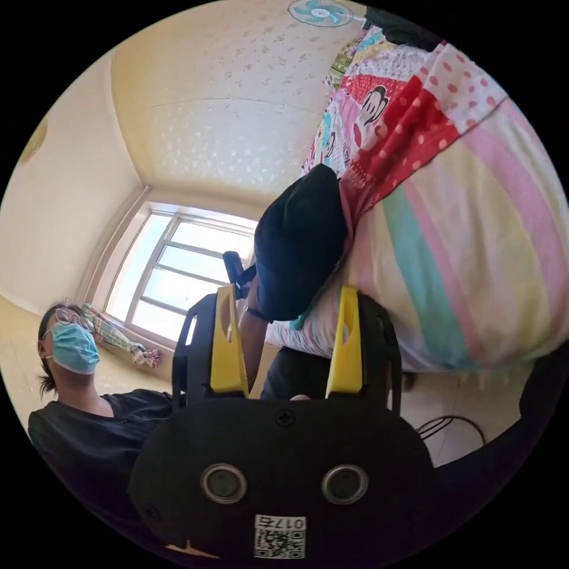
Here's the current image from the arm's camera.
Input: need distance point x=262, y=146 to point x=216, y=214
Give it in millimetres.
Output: My estimate is 1358 mm.
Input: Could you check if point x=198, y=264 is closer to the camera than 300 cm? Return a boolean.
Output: True
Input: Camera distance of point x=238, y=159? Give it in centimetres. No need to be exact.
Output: Approximately 184 cm.
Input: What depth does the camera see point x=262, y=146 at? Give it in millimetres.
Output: Depth: 1624 mm.
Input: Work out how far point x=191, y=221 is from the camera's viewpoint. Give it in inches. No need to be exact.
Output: About 103 in from the camera.
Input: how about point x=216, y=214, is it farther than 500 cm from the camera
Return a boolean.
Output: False
